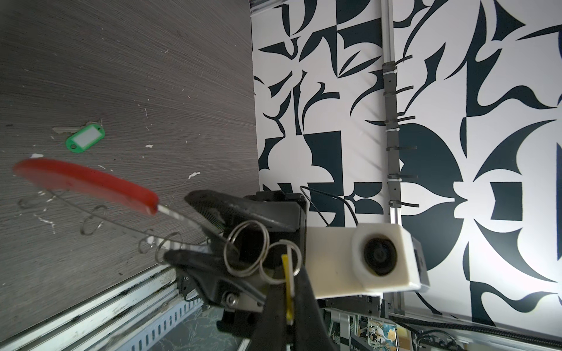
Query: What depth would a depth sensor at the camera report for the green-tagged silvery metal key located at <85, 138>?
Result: 28.2 cm.
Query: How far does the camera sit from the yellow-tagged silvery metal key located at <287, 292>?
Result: 7.8 cm.
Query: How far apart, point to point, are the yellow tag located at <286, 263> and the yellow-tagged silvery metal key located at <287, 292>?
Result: 1.2 cm.
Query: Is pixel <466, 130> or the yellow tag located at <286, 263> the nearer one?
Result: The yellow tag located at <286, 263>.
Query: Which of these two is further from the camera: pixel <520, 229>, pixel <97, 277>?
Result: Pixel <520, 229>.
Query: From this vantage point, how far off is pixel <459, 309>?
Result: 55.4 cm.
